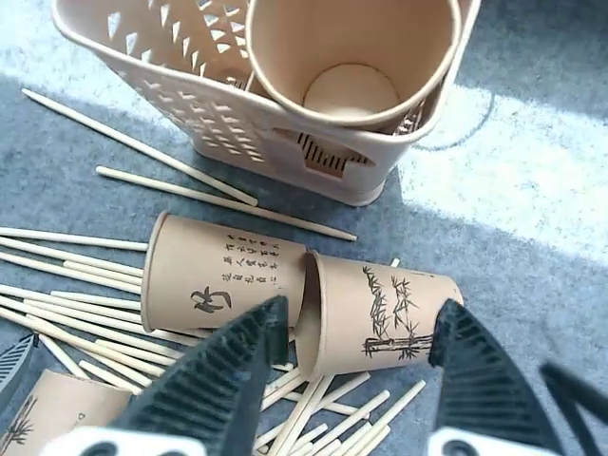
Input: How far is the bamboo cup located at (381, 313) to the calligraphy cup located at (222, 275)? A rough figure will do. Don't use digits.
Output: eighty-nine millimetres
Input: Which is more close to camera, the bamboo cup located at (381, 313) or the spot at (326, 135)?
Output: the spot at (326, 135)
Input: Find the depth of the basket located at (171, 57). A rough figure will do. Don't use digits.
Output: two hundred forty-one millimetres
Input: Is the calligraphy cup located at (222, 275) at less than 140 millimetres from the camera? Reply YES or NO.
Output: NO
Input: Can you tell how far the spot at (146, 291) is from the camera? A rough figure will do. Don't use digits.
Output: two hundred twenty-four millimetres
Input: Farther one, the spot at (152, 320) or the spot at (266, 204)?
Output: the spot at (266, 204)
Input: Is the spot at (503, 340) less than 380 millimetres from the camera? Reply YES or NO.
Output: YES
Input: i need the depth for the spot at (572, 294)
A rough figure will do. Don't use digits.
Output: two hundred ninety-six millimetres
